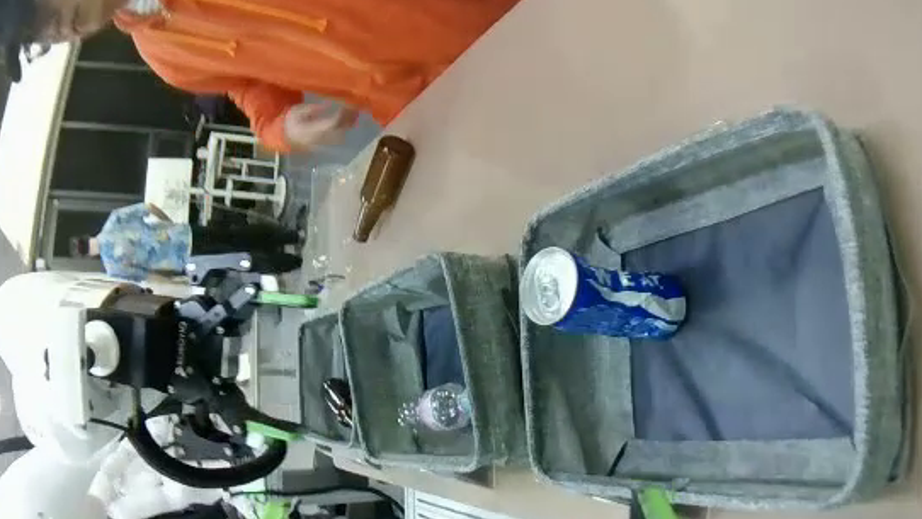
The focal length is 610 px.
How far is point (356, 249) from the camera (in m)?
1.111
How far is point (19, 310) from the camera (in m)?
0.446
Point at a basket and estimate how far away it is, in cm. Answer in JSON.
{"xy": [873, 337], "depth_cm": 26.0}
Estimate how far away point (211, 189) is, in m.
5.305
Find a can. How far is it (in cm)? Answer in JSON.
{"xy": [599, 293], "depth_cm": 39.3}
